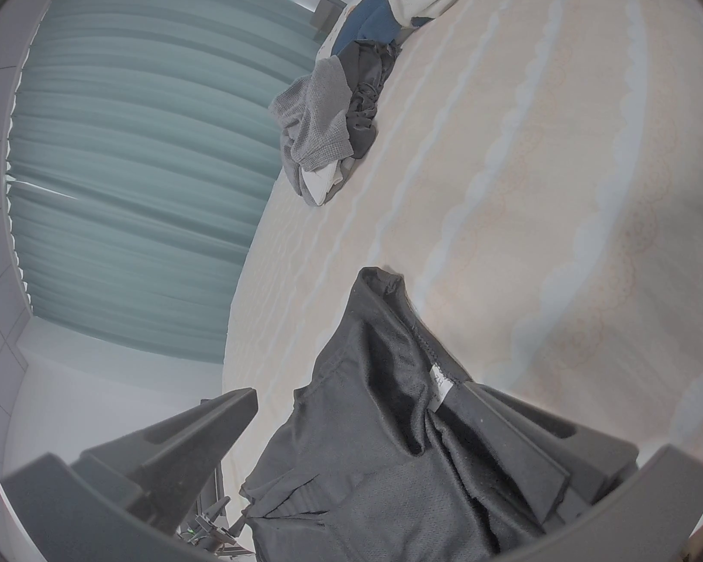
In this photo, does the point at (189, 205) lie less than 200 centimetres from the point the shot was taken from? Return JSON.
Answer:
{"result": true}
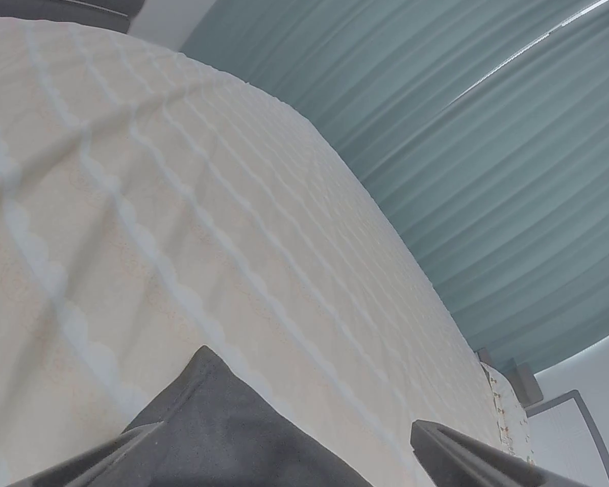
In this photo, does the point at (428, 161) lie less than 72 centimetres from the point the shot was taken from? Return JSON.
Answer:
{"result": false}
